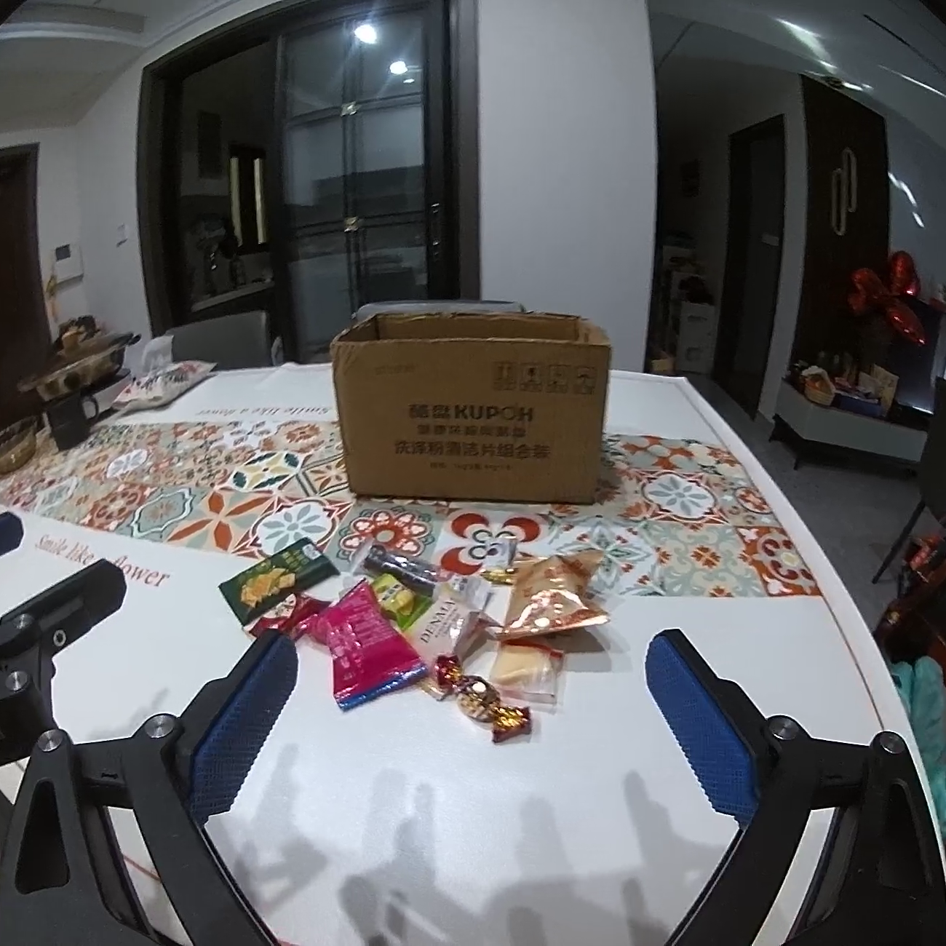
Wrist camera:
Were the pink packet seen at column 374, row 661 and the cardboard box seen at column 450, row 405 placed side by side, the wider one would be the cardboard box.
In image terms, the vertical direction the cardboard box seen at column 450, row 405 must move to reach the pink packet is down.
the pink packet is the destination; in depth from the camera, the cardboard box seen at column 450, row 405 goes closer
